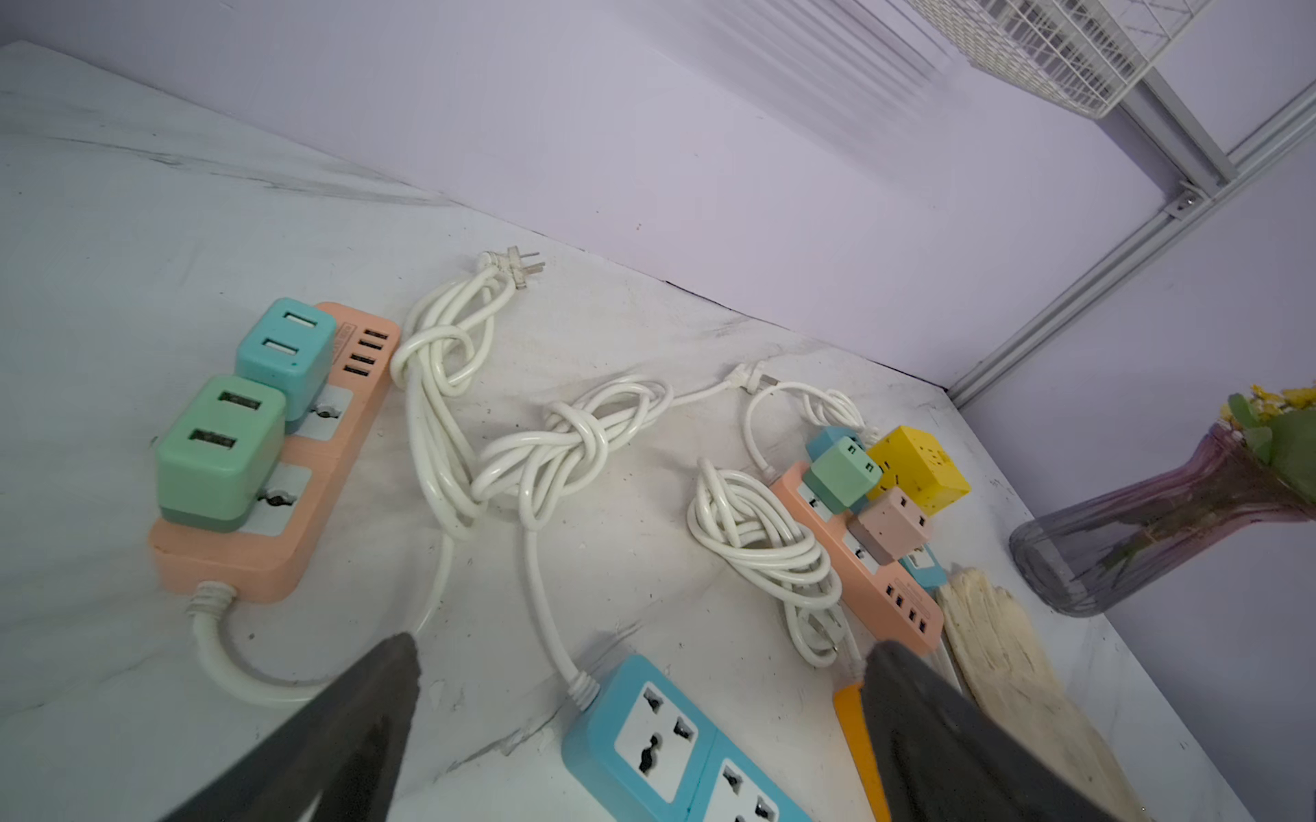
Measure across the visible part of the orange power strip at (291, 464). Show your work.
Actual size ≈ 15.5 cm
Edges: (206, 580), (396, 324)
Size in pixels = sqrt((396 - 206)^2 + (580 - 324)^2) = 319 px
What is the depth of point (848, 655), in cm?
33.6
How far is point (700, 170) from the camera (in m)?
0.476
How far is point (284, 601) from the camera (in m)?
0.209
